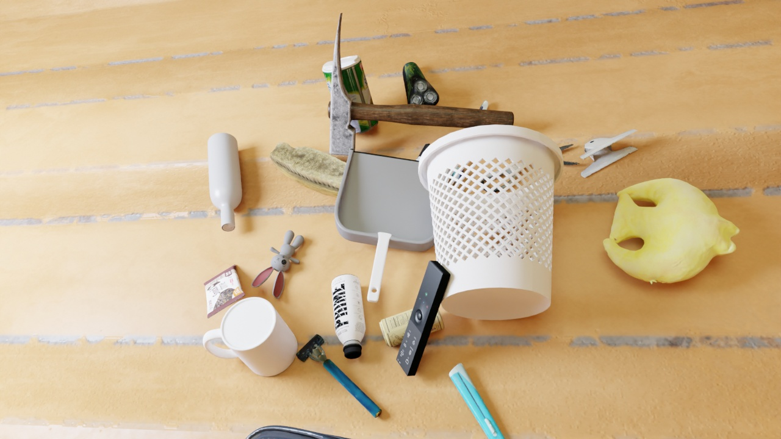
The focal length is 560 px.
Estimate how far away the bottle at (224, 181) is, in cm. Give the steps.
Opposite edges: (221, 132), (229, 231)
True size ≈ 16.7 cm
Size in the image = √((229 − 221)² + (231 − 132)²) = 99 px
Depth = focal length × true size ÷ size in the image = 560 × 16.7 ÷ 99 = 94.5 cm
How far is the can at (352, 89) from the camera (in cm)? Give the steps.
Opposite edges: (341, 57), (363, 132)
True size ≈ 13.4 cm
Size in the image = √((363 − 341)² + (132 − 57)²) = 78 px
Depth = focal length × true size ÷ size in the image = 560 × 13.4 ÷ 78 = 96.2 cm
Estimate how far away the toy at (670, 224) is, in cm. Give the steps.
Opposite edges: (610, 230), (739, 230)
True size ≈ 17.1 cm
Size in the image = 739 − 610 = 129 px
Depth = focal length × true size ÷ size in the image = 560 × 17.1 ÷ 129 = 74.2 cm
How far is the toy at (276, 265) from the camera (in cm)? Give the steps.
Opposite edges: (302, 236), (272, 294)
True size ≈ 9.8 cm
Size in the image = √((302 − 272)² + (294 − 236)²) = 65 px
Depth = focal length × true size ÷ size in the image = 560 × 9.8 ÷ 65 = 84.4 cm
